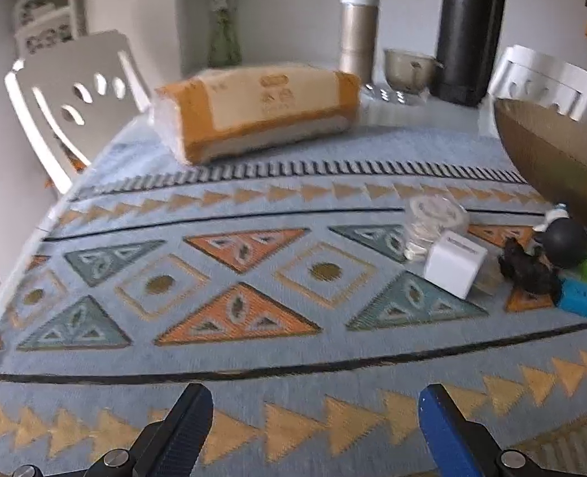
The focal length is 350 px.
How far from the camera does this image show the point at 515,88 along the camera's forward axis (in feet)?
2.49

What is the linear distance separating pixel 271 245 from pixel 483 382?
0.15 m

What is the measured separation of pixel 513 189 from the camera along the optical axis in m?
0.30

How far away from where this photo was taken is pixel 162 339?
0.529 feet

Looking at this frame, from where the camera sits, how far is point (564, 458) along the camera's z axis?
0.325ft

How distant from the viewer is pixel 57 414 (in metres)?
0.12

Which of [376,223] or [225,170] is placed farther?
[225,170]

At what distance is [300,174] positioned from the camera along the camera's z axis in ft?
0.98

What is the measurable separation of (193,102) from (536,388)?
0.31 metres

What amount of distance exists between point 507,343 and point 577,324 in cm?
6.6

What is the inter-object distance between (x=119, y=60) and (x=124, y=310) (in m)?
0.70

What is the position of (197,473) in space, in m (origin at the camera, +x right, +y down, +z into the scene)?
(-0.039, 0.089, 0.109)

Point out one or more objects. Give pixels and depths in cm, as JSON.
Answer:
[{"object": "patterned cloth", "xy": [260, 282], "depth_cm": 19.3}, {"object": "charger", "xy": [455, 263], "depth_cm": 17.3}]

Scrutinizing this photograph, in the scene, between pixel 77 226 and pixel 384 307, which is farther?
pixel 77 226

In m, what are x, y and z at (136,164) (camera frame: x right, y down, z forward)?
(-0.161, -0.081, 0.330)

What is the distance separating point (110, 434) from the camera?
0.389 feet

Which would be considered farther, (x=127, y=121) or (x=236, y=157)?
(x=127, y=121)

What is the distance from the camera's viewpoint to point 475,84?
53.4 centimetres
